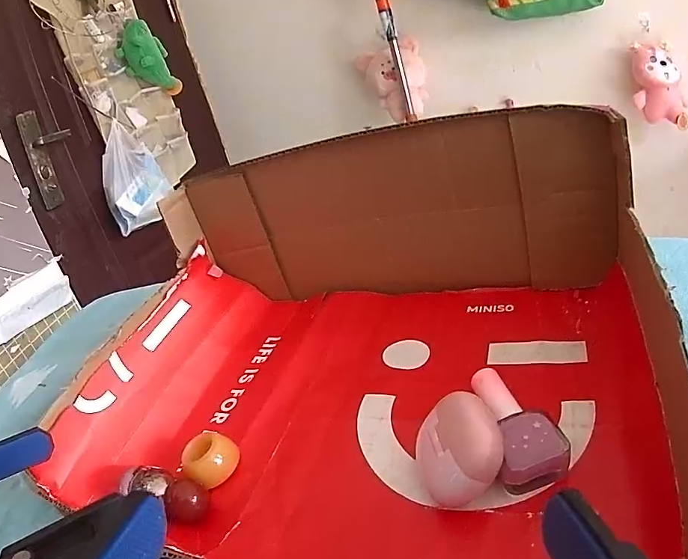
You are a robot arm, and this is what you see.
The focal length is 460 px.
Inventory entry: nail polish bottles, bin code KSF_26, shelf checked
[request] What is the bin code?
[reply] The bin code is KSF_26.
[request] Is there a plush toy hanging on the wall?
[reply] Yes, pink plush toys are hanging on the wall.
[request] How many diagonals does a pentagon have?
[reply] A pentagon has five diagonals.
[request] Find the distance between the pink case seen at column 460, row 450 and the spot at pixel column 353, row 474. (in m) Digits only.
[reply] 0.071
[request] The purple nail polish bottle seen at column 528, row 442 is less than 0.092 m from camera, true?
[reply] nope
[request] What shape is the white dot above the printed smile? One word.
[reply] Round
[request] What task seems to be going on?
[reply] A gripper seems to be picking up or sorting small items in a cardboard box.
